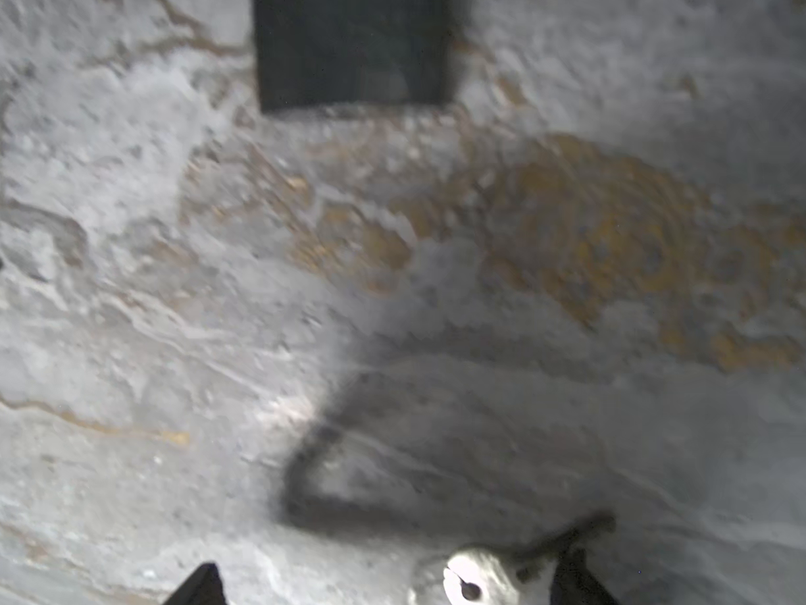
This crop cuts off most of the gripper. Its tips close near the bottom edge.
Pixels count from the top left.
<question>Say whether the arm needs to shift left or right to align with the small key at (487, 575).</question>
<answer>right</answer>
<question>From this vantage point, how far off is the small key at (487, 575)? In millimeters, please.</question>
<answer>approx. 99 mm</answer>
